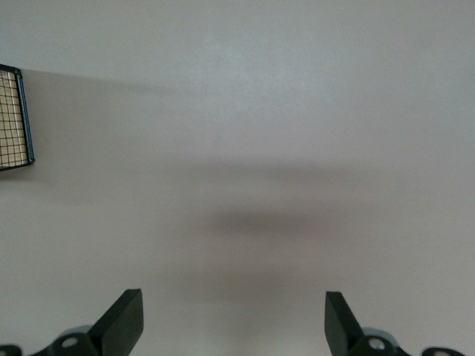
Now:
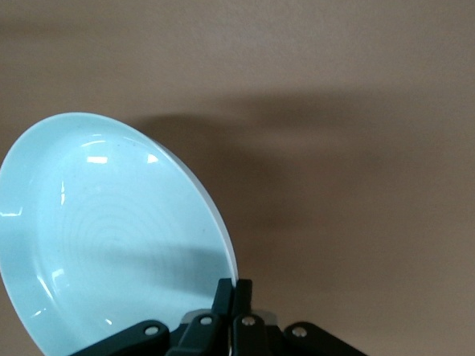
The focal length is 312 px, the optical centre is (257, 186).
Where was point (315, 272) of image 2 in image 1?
[284, 234]
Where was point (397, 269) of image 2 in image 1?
[331, 235]
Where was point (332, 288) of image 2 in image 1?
[293, 246]
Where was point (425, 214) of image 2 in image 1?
[345, 201]
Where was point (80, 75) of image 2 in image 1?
[168, 112]
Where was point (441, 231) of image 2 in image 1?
[354, 213]
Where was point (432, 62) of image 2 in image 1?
[345, 122]
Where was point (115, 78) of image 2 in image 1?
[186, 115]
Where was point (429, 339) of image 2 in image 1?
[351, 285]
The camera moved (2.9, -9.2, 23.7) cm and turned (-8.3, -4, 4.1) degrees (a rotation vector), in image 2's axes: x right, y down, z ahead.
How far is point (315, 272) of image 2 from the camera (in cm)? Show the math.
Match in image 1: (284, 234)
Lens distortion: small
Without the rotation = (284, 234) rotated by (8.3, 4, -4.1) degrees = (307, 186)
Shift in y = 186 - 272 = -86 px
Pixels from centre = 186 - 186 = 0 px
Depth = (focal length × move down - pixels from centre × move ahead) / shift = (312 × (-9.2) - 0 × 23.7) / (-86) = (-2870.4 - 0) / (-86) = -2870.4 / (-86) = 33.4 cm
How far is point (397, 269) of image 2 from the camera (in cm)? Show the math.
Match in image 1: (331, 235)
Lens distortion: small
Without the rotation = (331, 235) rotated by (8.3, 4, -4.1) degrees = (355, 184)
Shift in y = 184 - 269 = -85 px
Pixels from centre = 184 - 186 = -2 px
Depth = (focal length × move down - pixels from centre × move ahead) / shift = (312 × (-9.2) - (-2) × 23.7) / (-85) = (-2870.4 - (-47.4)) / (-85) = -2823 / (-85) = 33.2 cm
